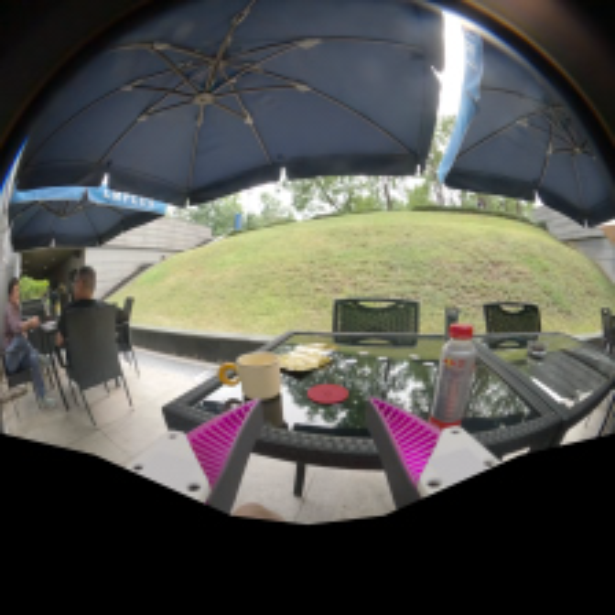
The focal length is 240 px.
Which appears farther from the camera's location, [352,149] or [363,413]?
[352,149]

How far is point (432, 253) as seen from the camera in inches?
156.22

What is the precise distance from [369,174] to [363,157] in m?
0.181

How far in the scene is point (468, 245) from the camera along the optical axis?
154.14 inches

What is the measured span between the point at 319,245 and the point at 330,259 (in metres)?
0.541

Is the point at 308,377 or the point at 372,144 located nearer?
the point at 308,377

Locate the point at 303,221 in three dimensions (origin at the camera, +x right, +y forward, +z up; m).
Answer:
(-0.110, 5.489, 2.053)

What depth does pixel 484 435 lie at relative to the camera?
256 mm

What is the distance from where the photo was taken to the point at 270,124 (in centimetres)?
151.0

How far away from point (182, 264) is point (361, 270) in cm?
433.7

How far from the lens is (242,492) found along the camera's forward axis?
87.4 centimetres

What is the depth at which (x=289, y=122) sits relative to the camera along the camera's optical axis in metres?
1.477

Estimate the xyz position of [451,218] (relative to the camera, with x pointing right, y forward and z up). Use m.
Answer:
(3.278, 4.491, 2.027)

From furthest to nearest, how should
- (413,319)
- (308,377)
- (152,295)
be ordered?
(152,295) → (413,319) → (308,377)

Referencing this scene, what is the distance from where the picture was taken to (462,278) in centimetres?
341.9

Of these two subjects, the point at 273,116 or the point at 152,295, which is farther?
the point at 152,295

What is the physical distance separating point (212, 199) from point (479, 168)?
109.73 inches

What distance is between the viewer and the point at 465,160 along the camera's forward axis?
1.494m

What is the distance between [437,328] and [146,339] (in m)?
4.390

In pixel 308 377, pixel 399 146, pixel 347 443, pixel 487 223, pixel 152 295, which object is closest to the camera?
pixel 347 443

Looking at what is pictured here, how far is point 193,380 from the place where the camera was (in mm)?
2229

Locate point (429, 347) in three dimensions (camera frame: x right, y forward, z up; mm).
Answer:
(444, 789, -147)

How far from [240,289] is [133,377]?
102.12 inches
